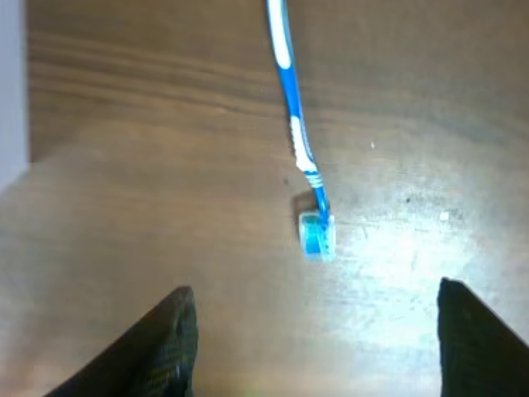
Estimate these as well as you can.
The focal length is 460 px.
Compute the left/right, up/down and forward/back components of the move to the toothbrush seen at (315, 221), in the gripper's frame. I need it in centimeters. Using the gripper's own axes, the move from the fingertips to the toothbrush seen at (315, 221) is 0.9 centimeters right, 10.8 centimeters down and 19.3 centimeters forward.
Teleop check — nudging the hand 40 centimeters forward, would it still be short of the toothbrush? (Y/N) N
